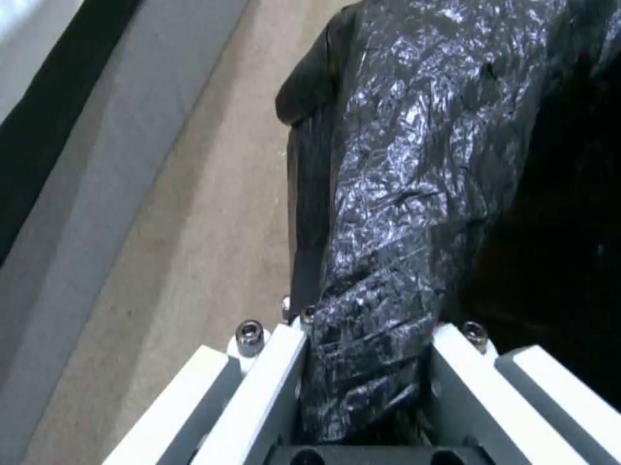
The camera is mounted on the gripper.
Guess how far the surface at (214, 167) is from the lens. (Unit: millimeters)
Somewhere near 548 mm.
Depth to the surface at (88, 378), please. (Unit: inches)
It's roughly 17.5 in from the lens.
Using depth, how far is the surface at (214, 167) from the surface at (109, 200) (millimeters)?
I'd say 162 mm.
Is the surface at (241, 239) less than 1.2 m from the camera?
yes
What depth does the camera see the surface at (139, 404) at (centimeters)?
The depth is 42.7 cm.
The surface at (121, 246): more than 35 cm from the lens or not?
yes
